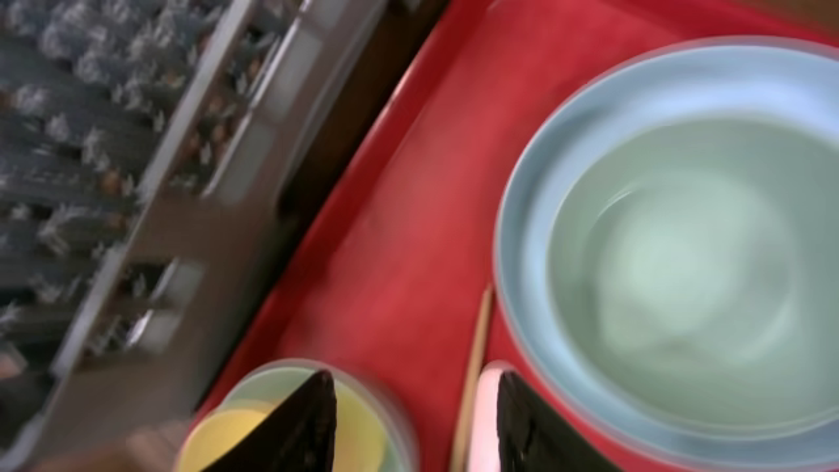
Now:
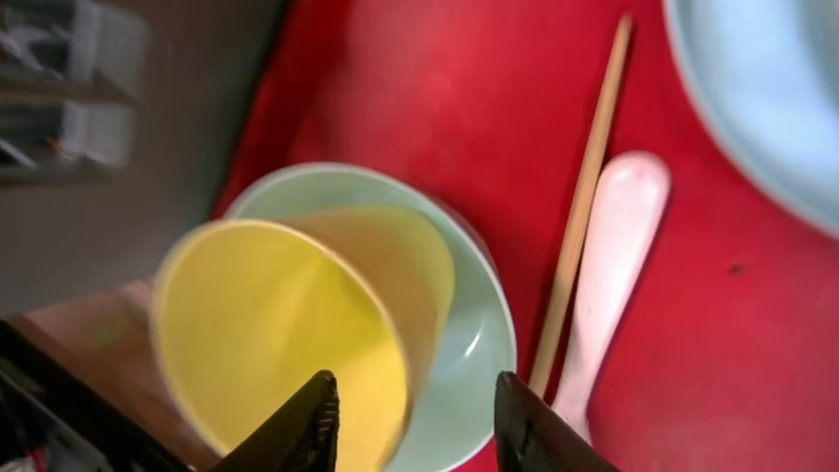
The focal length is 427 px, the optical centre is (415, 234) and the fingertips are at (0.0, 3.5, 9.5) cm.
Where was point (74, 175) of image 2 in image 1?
[129, 359]
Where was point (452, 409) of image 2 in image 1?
out of view
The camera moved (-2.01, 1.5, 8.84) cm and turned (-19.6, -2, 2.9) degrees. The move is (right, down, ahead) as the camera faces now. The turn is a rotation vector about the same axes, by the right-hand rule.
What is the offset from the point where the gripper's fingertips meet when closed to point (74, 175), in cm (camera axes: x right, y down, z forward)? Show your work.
Match in image 1: (129, 359)
Lens distortion: small
Without the rotation = (129, 359) rotated by (19.6, 2, -2.9) degrees = (164, 221)
Disparity in x = 164 - 74 = 90 px
Pixels from centre = 164 - 415 = -251 px
Depth = (focal length · move right - pixels from centre · move ahead) / disparity = (427 · (-2.01) - (-251) · 8.84) / 90 = (-858.27 - (-2218.84)) / 90 = 1360.57 / 90 = 15.1 cm
Right of the camera ≈ -12.3 cm
Down from the camera ≈ -2.1 cm
From the fingertips = (right, down, depth) - fingertips = (-12.3, -2.1, 15.1) - (0.0, 3.5, 9.5) = (-12.3, -5.6, 5.6) cm
Would the fingertips close on that exact spot? no
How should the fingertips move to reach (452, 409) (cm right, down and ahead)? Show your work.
Match in image 1: out of view, so can't triangulate
Estimated depth ≈ 17.2 cm
Right of the camera = (x - centre x) · depth / focal length = (452 - 415) · 17.2 / 427 = 1.5 cm
Down from the camera = (y - centre y) · depth / focal length = (409 - 234) · 17.2 / 427 = 7.0 cm
From the fingertips = (right, down, depth) - fingertips = (1.5, 7.0, 17.2) - (0.0, 3.5, 9.5) = (1.5, 3.5, 7.7) cm
Would the fingertips close on that exact spot? no
